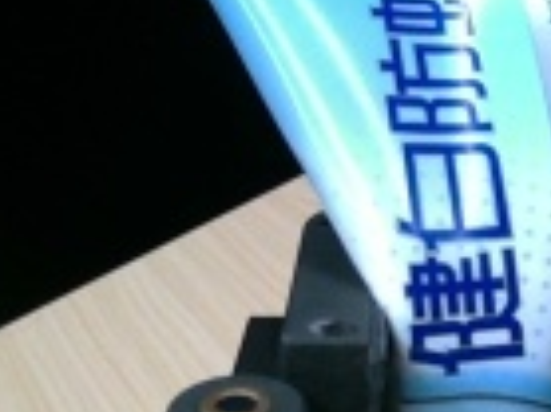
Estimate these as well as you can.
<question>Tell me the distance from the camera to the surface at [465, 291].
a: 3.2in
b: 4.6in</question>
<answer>a: 3.2in</answer>
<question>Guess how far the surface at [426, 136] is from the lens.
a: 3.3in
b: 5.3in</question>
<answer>a: 3.3in</answer>
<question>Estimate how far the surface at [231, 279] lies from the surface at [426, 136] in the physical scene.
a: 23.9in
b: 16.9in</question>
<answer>b: 16.9in</answer>
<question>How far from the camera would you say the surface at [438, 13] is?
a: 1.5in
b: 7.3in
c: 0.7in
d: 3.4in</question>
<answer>d: 3.4in</answer>
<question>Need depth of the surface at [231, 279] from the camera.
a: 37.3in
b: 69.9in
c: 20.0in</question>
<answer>c: 20.0in</answer>
